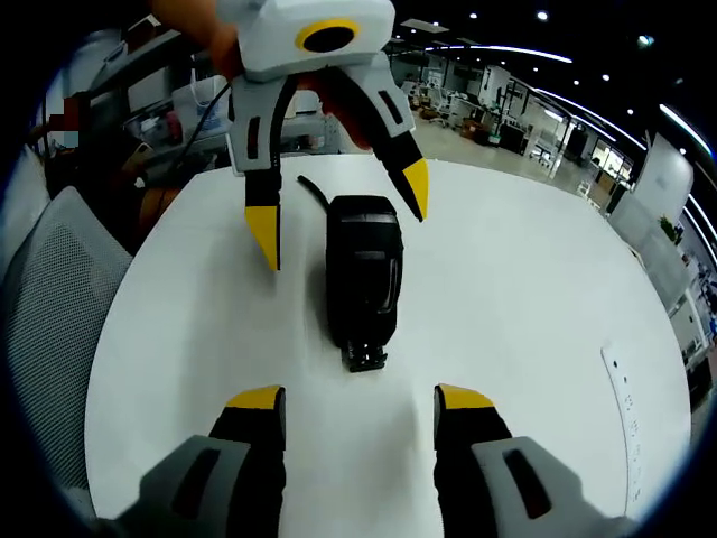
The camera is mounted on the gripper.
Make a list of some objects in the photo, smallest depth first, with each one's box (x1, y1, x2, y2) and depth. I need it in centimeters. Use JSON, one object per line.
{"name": "black electronic device", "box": [299, 176, 403, 372], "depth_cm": 12.3}
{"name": "white office chair", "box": [428, 87, 450, 128], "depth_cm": 385.8}

